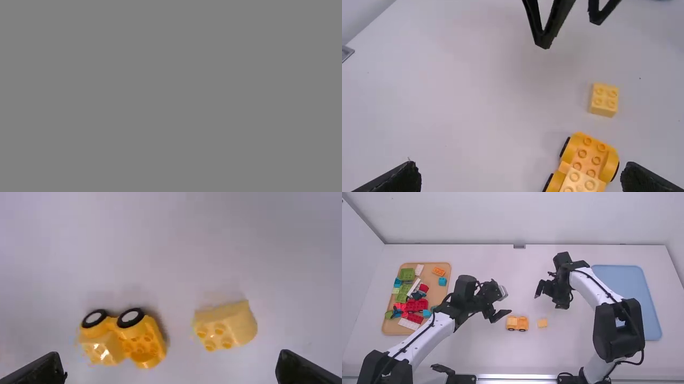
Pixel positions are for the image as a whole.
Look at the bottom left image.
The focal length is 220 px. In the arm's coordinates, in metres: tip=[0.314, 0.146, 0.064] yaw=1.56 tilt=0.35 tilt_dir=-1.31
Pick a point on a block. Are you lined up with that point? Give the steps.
Block: at (224, 325)
Spot straight below the gripper: (211, 267)
Offset right in the image ~ 0.017 m
Offset up in the image ~ -0.042 m
Image right, in the arm's axes = (cos(yaw), sin(yaw)) = (cos(1.56), sin(1.56)) = (0.011, 1.000)
Image up, in the arm's axes = (-sin(yaw), cos(yaw)) = (-1.000, 0.011)
Move = offset right * image right + offset up * image up = 0.017 * (0.011, 1.000) + (-0.042) * (-1.000, 0.011) = (0.042, 0.017) m
New position = tip + move = (0.314, 0.146) + (0.042, 0.017) = (0.356, 0.163) m
Distance to move = sqrt(0.042**2 + 0.017**2) = 0.045 m
Lined up (within 0.02 m)? 0.045 >= 0.02, so no
